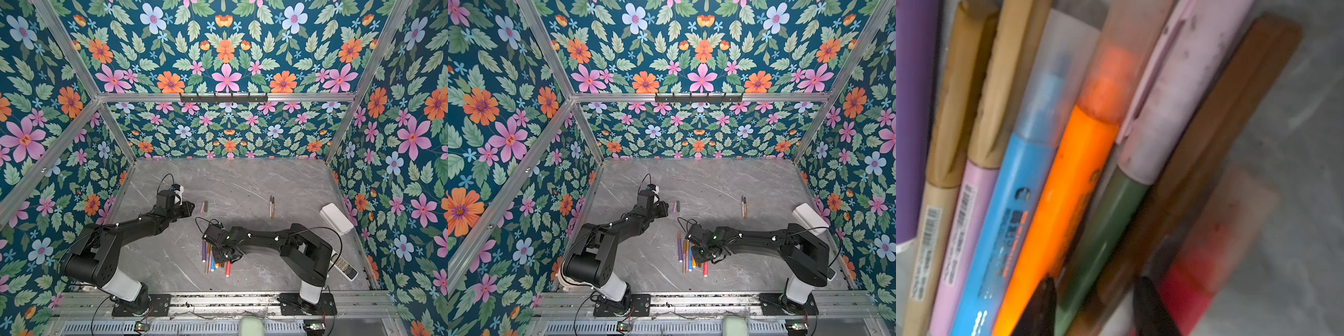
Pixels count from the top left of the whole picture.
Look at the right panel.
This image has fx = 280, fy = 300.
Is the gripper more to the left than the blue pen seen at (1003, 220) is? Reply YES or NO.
NO

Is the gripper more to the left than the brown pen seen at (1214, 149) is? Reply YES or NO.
YES

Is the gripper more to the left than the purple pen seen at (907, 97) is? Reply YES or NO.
NO

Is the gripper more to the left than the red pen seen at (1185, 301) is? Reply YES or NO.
YES

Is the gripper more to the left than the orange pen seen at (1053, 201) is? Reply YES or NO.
NO

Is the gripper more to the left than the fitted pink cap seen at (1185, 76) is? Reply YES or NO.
YES

